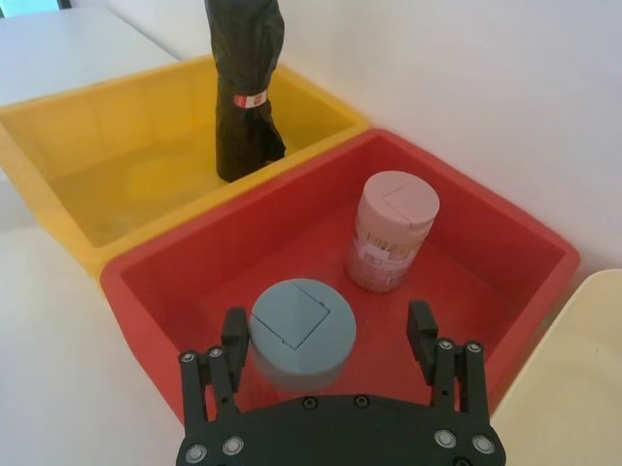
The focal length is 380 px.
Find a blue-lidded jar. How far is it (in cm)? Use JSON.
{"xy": [296, 329], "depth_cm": 17.0}
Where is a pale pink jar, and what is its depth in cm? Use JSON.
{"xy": [393, 231], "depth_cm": 23.4}
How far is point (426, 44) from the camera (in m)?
0.27
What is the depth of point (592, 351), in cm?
26.7
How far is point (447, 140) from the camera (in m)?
0.29
